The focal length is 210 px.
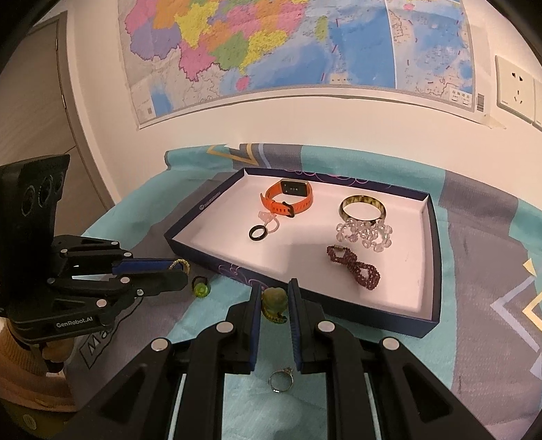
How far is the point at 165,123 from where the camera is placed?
1.754 ft

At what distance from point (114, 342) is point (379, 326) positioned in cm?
26.5

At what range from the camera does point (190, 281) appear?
0.217 metres

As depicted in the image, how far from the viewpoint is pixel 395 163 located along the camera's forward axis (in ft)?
0.948

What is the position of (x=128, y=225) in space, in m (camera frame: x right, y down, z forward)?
(-0.273, 0.005, 0.339)

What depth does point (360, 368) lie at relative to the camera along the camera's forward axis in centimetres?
5.2

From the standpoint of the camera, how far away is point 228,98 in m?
0.392

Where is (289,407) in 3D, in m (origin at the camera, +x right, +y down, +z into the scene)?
(0.013, 0.131, 0.105)

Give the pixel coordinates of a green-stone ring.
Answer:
[199, 287]

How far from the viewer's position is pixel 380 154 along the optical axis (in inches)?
12.01

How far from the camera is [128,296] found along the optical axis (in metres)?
0.111

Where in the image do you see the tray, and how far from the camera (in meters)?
(372, 312), 0.130 meters

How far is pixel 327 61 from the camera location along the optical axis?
0.854ft

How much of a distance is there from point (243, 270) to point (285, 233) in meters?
0.086

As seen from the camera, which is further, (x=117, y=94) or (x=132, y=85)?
(x=117, y=94)

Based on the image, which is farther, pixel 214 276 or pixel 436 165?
pixel 436 165

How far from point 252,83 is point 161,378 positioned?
435 mm

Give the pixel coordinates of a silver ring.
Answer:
[280,380]

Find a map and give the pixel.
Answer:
(272, 48)

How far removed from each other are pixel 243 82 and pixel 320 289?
0.391m

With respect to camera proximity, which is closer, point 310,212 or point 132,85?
point 310,212
